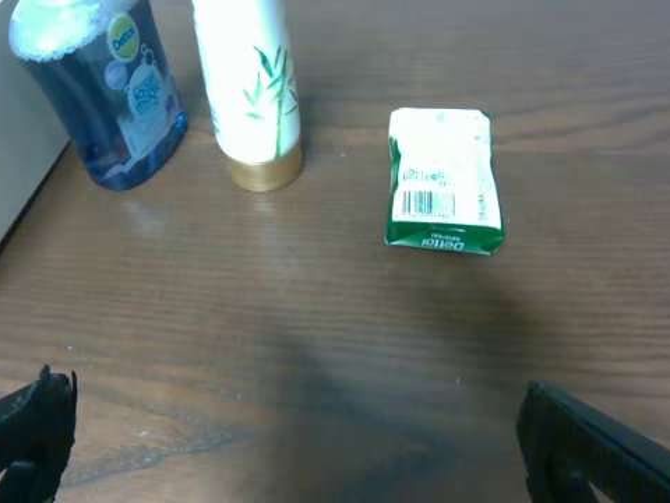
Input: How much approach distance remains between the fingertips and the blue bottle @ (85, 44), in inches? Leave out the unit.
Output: 6.4
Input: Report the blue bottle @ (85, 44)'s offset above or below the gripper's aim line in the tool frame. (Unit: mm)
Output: 71 up
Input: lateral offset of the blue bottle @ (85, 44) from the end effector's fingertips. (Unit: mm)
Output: 101 left
